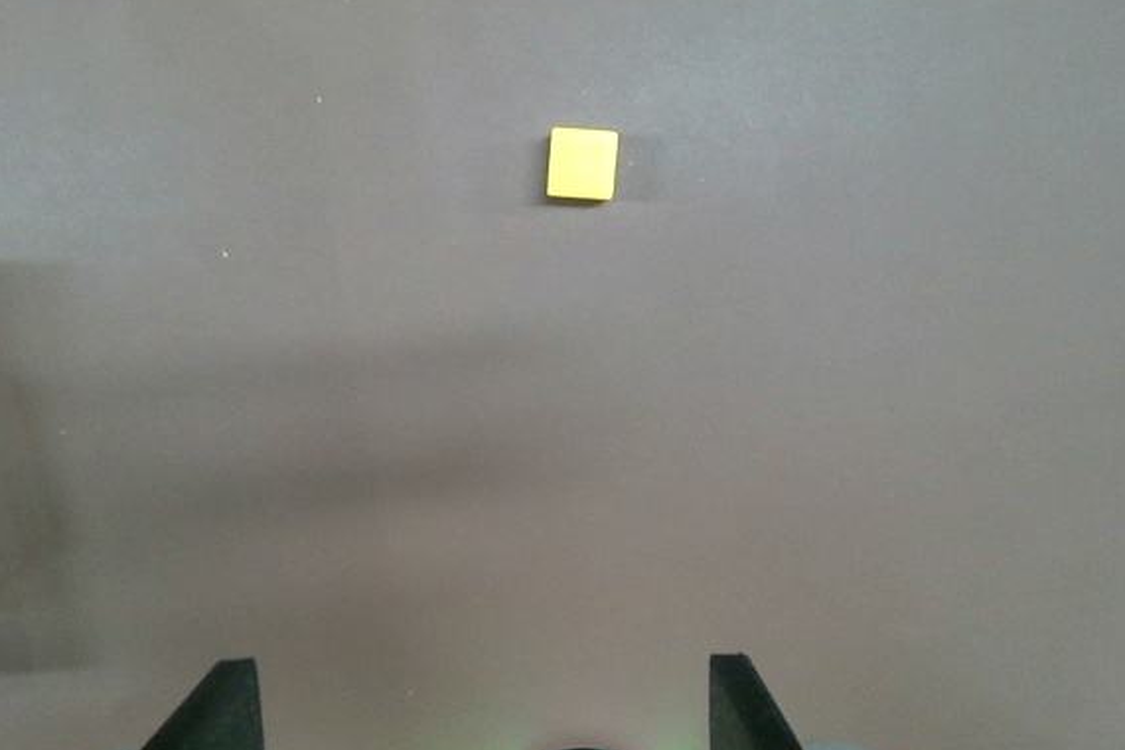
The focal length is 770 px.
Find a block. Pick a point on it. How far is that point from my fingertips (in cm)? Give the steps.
Where the fingertips would meet: pixel (485, 668), depth ≈ 16.4 cm
Block: pixel (585, 164), depth ≈ 59.3 cm
Forward = object depth - fingertip depth = 59.3 - 16.4 = 42.9 cm
Right of the fingertips ≈ 4.9 cm
Down from the fingertips ≈ -23.5 cm
Straight-line distance = √(forward² + right² + down²) = √(42.9² + 4.9² + (-23.5)²) = 49.2 cm
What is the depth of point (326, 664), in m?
0.74
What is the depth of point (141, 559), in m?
0.72
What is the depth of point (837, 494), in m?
0.67
